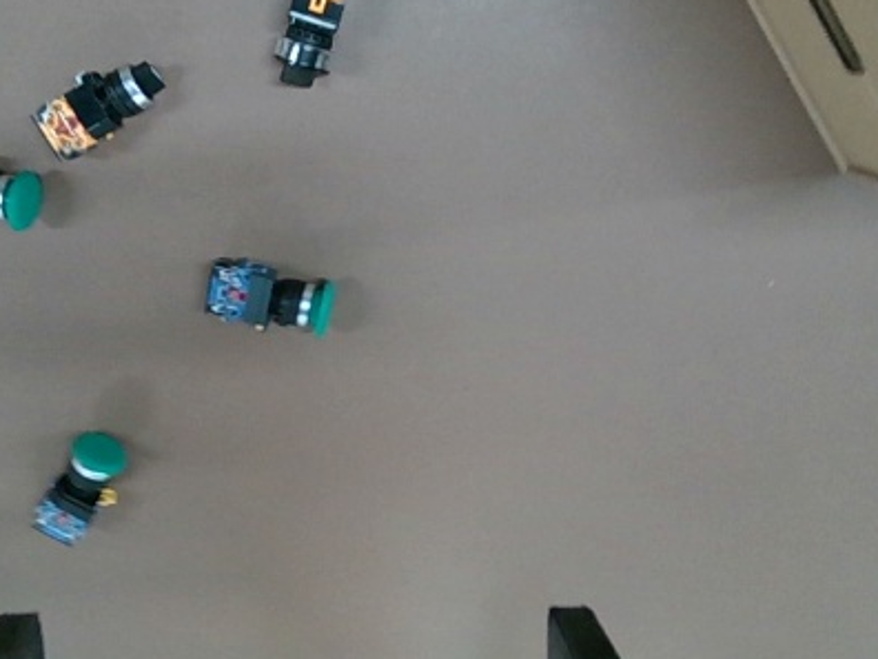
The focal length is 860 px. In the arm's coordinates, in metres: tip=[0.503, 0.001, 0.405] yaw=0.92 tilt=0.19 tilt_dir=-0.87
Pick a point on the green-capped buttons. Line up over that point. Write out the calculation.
Green-capped buttons: at (264, 298)
Spot straight below the gripper: (355, 217)
Error right in the picture ≈ -0.057 m
Error up in the picture ≈ -0.044 m
Picture right, in the arm's axes = (cos(yaw), sin(yaw)) = (cos(0.92), sin(0.92)) = (0.606, 0.796)
Picture up, in the arm's axes = (-sin(yaw), cos(yaw)) = (-0.796, 0.606)
Move = error right * picture right + error up * picture up = -0.057 * (0.606, 0.796) + (-0.044) * (-0.796, 0.606) = (0.000, -0.072) m
New position = tip + move = (0.503, 0.001) + (0.000, -0.072) = (0.503, -0.071) m
Length of the move = sqrt(0.000^2 + (-0.072)^2) = 0.072 m
Lined up to begin with (within 0.02 m)? 0.072 >= 0.02, so no
